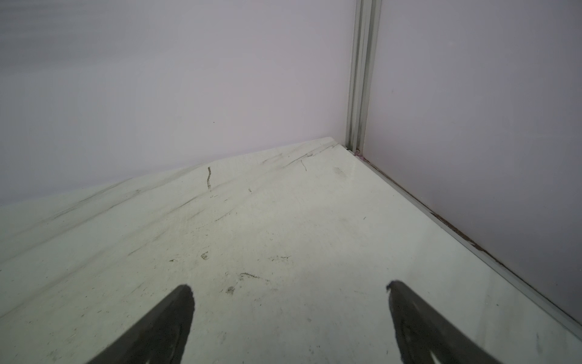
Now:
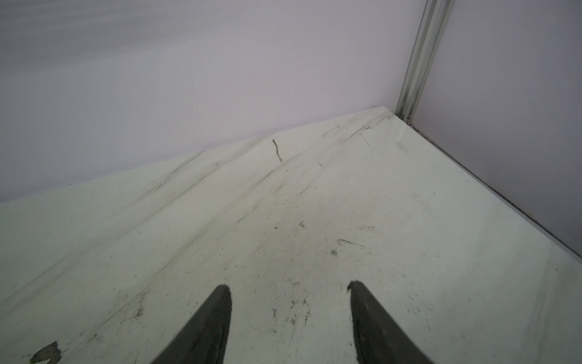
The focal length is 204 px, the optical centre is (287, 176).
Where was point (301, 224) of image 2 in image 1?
[204, 255]
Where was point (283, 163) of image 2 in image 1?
[210, 189]
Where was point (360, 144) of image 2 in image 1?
[298, 170]
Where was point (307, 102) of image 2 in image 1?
[247, 130]
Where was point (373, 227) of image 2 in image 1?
[287, 258]
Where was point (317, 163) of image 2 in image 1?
[246, 189]
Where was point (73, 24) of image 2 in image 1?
out of view
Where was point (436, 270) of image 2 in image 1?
[351, 310]
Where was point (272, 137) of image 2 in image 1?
[208, 165]
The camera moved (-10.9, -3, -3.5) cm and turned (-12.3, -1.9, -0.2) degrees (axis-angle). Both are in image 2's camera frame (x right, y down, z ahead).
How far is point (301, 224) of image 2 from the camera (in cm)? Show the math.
Match in image 1: (204, 255)
Lens distortion: small
Without the rotation = (204, 255) rotated by (12.3, 1.9, 0.2) degrees = (216, 207)
Parallax in x = 216 − 301 = -85 px
Pixels from centre = 216 − 287 = -71 px
Depth = (focal length × move right − pixels from centre × move ahead) ÷ parallax = (204 × (-10.9) − (-71) × (-3.5)) ÷ (-85) = (-2223.6 − 248.5) ÷ (-85) = -2472.1 ÷ (-85) = 29.1 cm
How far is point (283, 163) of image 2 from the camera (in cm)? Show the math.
Match in image 1: (210, 189)
Lens distortion: small
Without the rotation = (210, 189) rotated by (12.3, 1.9, 0.2) degrees = (217, 145)
Parallax in x = 217 − 283 = -66 px
Pixels from centre = 217 − 287 = -70 px
Depth = (focal length × move right − pixels from centre × move ahead) ÷ parallax = (204 × (-10.9) − (-70) × (-3.5)) ÷ (-66) = (-2223.6 − 245) ÷ (-66) = -2468.6 ÷ (-66) = 37.4 cm
